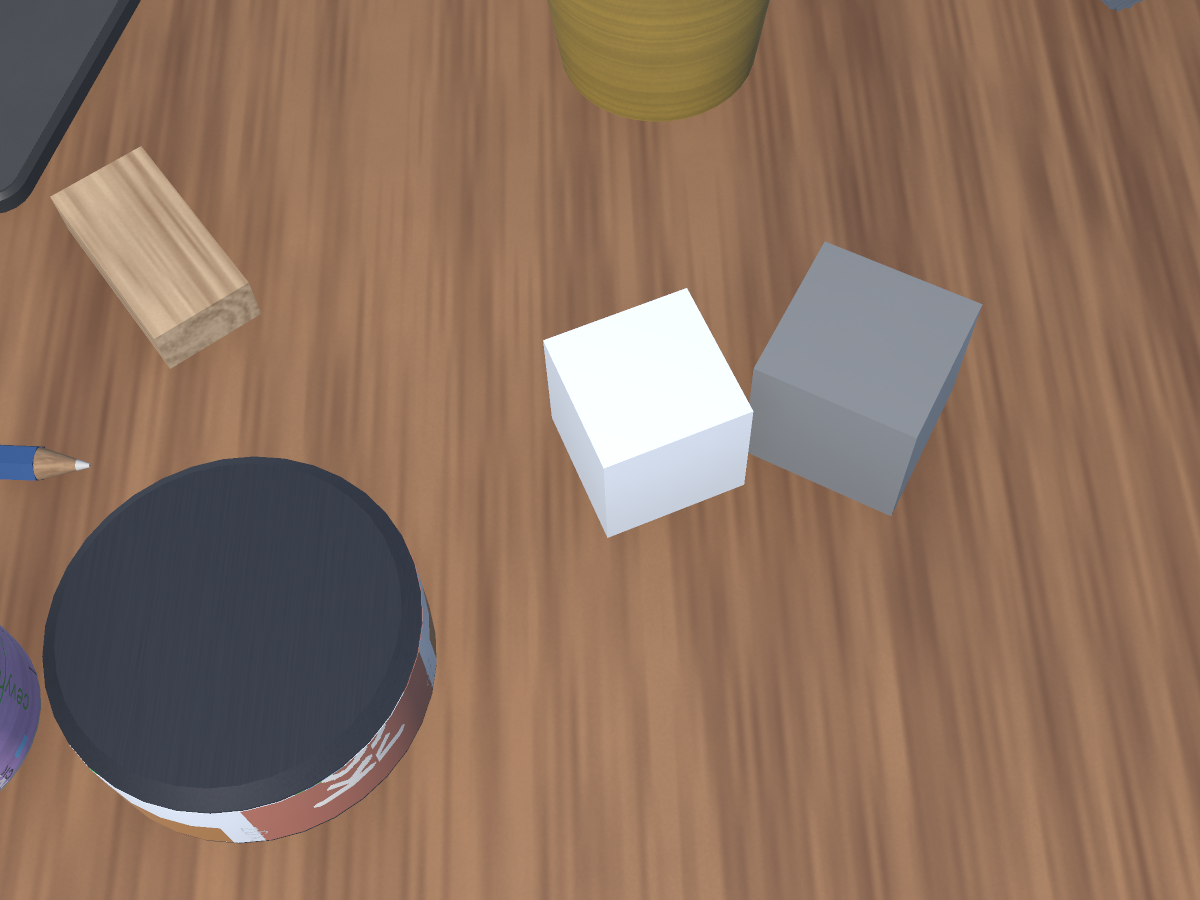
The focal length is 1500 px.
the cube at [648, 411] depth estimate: 0.351 metres
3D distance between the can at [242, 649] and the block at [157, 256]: 0.129 metres
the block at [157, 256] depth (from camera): 0.405 metres
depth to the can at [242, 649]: 0.329 metres
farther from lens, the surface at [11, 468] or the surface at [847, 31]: the surface at [847, 31]
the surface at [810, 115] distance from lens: 0.441 metres
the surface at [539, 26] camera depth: 0.460 metres
